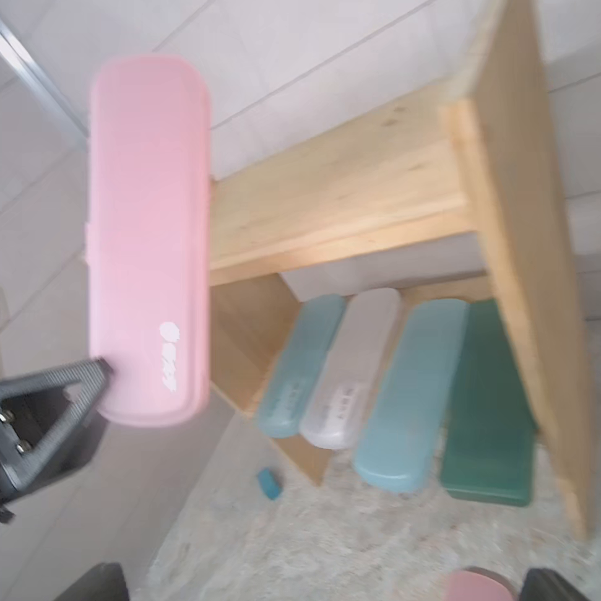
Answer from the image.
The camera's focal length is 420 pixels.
From the fingertips, how far forward (along the gripper axis) is the pink pencil case seen at column 148, row 242? -> 19.8 cm
What vertical offset, in the gripper frame, lies between the pink pencil case seen at column 148, row 242 and the gripper's approach axis? -> up: 2.6 cm
I need to line up with the pink pencil case seen at column 148, row 242. How far sideways? -> left: 11.0 cm
